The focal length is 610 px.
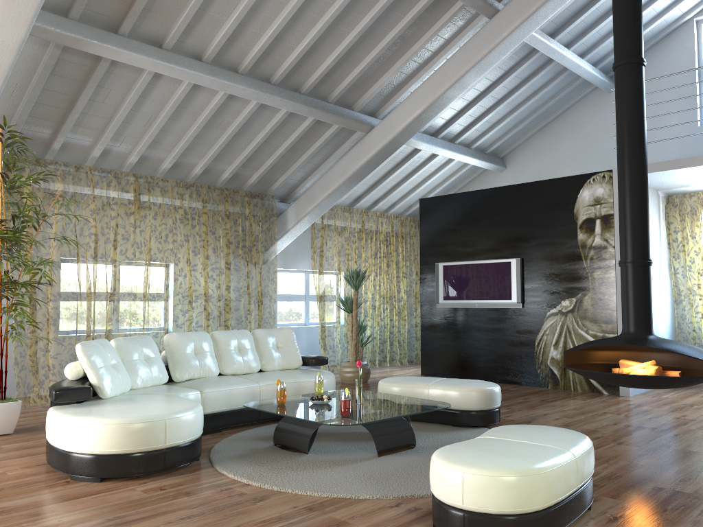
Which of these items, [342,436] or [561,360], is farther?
[561,360]

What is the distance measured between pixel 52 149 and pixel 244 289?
725 centimetres

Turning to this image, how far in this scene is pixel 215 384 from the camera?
16.5 ft

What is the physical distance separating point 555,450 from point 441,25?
16.8ft

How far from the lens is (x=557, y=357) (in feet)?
24.5

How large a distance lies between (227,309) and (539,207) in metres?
10.2

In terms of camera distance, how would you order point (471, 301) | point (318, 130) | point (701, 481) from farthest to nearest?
point (471, 301), point (318, 130), point (701, 481)

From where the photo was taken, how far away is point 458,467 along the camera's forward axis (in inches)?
105

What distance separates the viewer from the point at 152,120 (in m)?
6.57

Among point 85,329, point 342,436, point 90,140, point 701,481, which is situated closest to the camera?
point 701,481

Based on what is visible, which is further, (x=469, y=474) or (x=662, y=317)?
(x=662, y=317)

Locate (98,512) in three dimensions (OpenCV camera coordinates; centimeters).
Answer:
(-128, 126, 308)

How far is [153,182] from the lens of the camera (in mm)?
11830

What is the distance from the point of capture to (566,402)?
254 inches

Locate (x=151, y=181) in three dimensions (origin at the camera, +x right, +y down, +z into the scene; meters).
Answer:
(-3.91, -1.60, 11.90)

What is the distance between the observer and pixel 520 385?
7.78 metres

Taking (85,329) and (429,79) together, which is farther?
(85,329)

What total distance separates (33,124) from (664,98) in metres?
7.82

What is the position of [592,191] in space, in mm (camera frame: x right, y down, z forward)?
(2866, -863, 7251)

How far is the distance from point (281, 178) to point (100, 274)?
206 inches

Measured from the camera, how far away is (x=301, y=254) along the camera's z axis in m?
10.0

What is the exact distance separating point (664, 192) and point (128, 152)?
6732 mm

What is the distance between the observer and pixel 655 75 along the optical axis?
8397 millimetres
